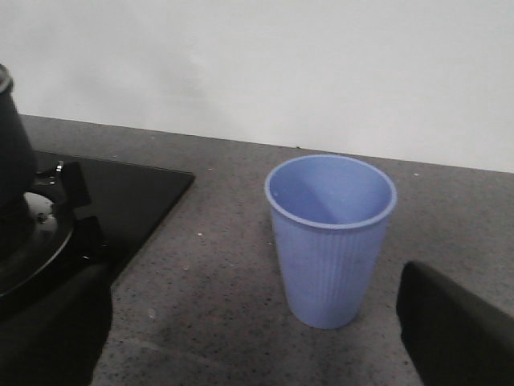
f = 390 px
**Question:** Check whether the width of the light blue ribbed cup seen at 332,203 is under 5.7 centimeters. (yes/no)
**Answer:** No

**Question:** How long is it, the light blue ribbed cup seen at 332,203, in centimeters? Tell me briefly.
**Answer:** around 11.8 centimeters

